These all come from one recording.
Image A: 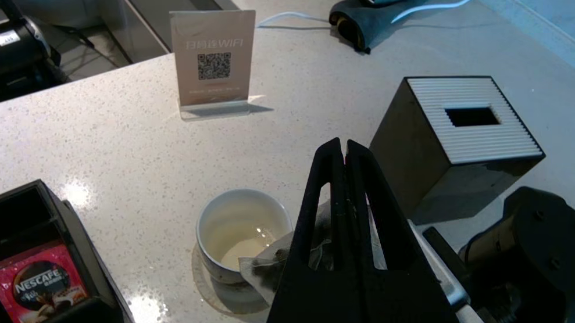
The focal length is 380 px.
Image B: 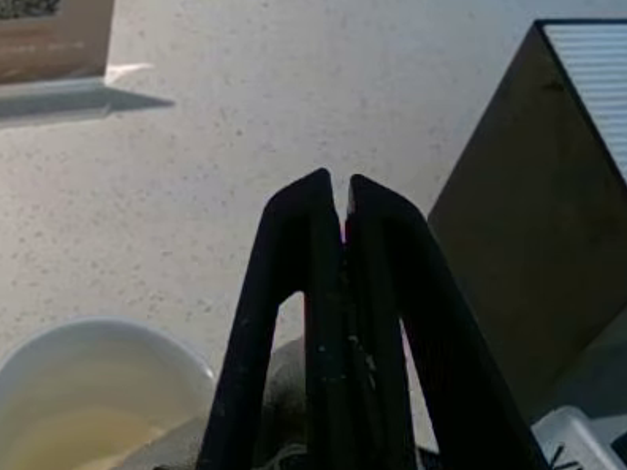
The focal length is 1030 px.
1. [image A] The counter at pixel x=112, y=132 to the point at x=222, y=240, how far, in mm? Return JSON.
{"value_mm": 229}
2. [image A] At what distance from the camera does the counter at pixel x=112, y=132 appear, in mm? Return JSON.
{"value_mm": 518}
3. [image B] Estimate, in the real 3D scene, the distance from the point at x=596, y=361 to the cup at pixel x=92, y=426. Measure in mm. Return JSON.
{"value_mm": 222}
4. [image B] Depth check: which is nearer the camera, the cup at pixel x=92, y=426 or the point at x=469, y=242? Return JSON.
{"value": "cup at pixel x=92, y=426"}
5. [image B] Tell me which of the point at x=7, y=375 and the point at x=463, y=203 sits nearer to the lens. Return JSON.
{"value": "point at x=7, y=375"}
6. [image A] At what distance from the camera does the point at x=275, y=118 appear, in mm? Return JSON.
{"value_mm": 583}
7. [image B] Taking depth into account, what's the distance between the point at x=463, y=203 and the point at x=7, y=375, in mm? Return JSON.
{"value_mm": 263}
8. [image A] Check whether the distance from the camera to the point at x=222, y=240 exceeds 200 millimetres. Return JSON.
{"value": true}
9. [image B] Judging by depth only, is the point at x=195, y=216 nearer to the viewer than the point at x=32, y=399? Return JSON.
{"value": false}
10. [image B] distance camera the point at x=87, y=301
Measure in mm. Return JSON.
{"value_mm": 497}
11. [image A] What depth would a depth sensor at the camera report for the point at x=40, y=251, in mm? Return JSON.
{"value_mm": 348}
